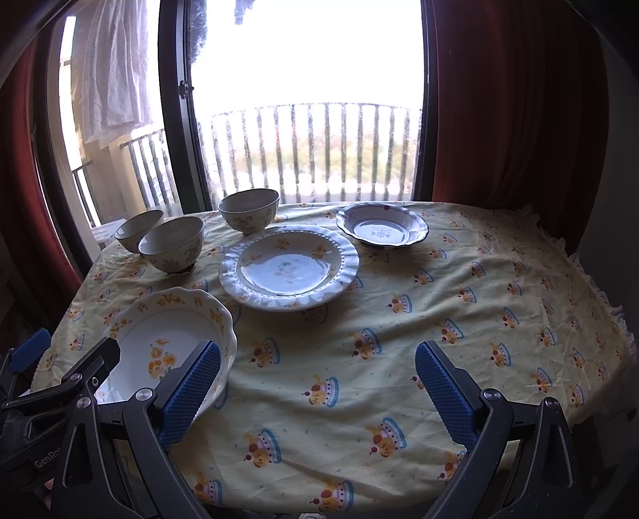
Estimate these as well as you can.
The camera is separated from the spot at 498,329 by 27.5 cm.
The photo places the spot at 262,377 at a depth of 24.7 cm.
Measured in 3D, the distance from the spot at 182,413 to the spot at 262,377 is 18.8 cm.
